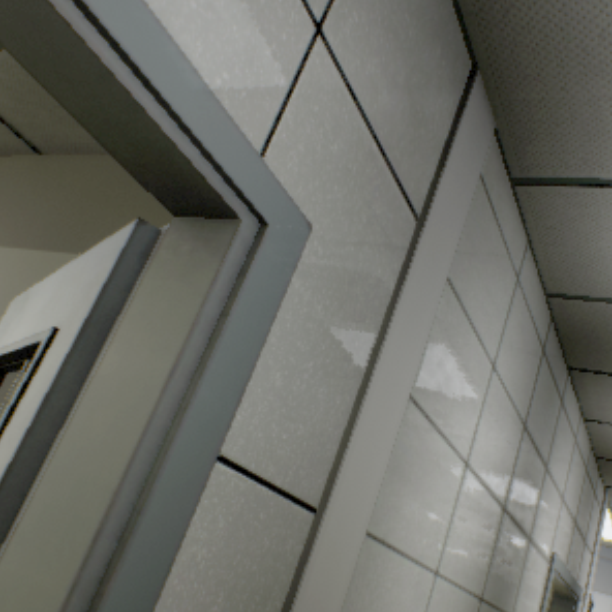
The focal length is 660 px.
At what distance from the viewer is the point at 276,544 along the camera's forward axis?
1.69 m

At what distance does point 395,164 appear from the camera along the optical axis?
2036 millimetres

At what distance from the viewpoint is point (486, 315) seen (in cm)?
289

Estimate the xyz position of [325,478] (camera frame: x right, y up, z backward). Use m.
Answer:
(0.06, -0.50, -1.87)

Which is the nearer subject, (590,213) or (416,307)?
(416,307)

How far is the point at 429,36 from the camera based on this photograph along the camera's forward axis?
214 cm

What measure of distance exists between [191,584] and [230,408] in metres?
0.39

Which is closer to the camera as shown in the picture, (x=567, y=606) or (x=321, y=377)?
(x=321, y=377)

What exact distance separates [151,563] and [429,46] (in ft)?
5.67

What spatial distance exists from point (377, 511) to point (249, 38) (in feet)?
4.87

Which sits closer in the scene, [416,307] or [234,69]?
[234,69]

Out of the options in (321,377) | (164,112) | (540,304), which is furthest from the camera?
(540,304)

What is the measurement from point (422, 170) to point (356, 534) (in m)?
1.19

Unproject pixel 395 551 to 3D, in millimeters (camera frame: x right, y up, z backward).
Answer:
(333, -890, -2321)

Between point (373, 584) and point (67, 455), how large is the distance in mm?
1281

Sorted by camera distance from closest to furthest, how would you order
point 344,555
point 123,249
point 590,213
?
1. point 123,249
2. point 344,555
3. point 590,213

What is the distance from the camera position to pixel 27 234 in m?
4.09

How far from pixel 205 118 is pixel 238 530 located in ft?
3.03

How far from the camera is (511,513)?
363cm

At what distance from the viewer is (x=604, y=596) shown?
9.16 m

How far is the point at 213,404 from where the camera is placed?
140 cm

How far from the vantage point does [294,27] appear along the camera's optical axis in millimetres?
1559

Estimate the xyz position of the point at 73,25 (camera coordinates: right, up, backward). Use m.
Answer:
(-0.35, 0.43, -1.08)
